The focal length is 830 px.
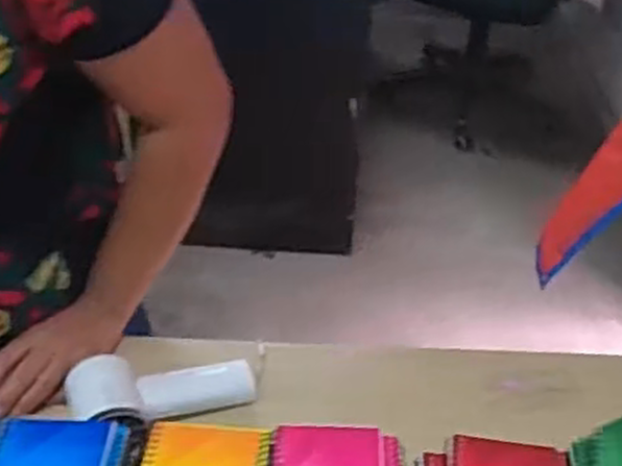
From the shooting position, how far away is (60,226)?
80.3 centimetres

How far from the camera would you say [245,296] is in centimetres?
262.1

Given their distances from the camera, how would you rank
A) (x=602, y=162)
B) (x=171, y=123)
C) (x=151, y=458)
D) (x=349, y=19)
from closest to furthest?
(x=151, y=458) → (x=171, y=123) → (x=602, y=162) → (x=349, y=19)

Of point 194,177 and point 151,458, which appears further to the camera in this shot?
point 194,177

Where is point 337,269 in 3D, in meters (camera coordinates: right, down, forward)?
(0.087, 0.119, 2.676)

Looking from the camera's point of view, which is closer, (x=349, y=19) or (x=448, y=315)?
(x=349, y=19)

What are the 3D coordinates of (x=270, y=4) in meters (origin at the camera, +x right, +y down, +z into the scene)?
(-0.104, -0.600, 2.229)

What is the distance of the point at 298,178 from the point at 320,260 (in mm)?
295

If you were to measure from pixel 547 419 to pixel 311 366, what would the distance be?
0.252 meters

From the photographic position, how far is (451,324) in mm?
2680

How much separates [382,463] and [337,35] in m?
1.783

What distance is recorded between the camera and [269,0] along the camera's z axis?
7.288ft

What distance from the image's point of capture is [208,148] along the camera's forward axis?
832 millimetres

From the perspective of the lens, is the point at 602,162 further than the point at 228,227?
No

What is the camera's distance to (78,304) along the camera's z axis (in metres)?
0.827

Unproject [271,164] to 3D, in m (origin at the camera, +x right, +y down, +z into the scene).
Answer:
(-0.114, -0.202, 2.483)

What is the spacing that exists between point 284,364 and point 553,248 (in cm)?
103.4

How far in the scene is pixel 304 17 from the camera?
224.8 cm

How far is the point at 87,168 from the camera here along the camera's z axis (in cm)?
82.1

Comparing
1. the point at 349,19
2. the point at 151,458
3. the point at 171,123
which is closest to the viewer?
the point at 151,458

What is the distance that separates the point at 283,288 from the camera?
264.4 centimetres

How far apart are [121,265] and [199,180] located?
4.50 inches

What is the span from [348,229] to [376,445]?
76.55 inches
